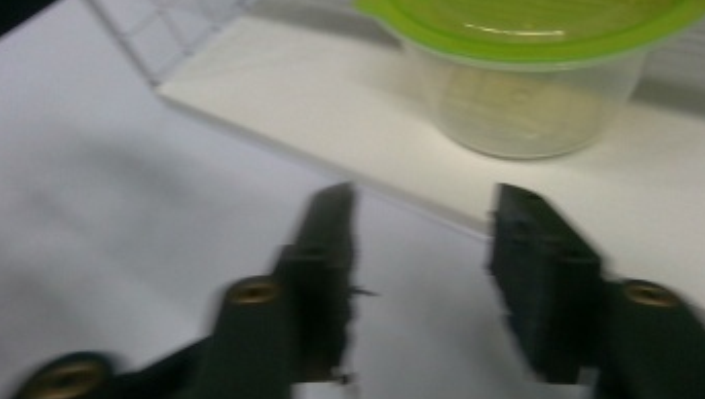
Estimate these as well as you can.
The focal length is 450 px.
Q1. Compute the depth of pixel (190,101) in camera coordinates. No need to be exact.
A1. The depth is 24 cm.

Q2. does pixel (157,179) sit further than 30 cm away from the lens
A2. No.

Q3. What's the distance from my viewpoint to pixel (447,114)? No need to be exact.
A3. It's about 17 cm away.

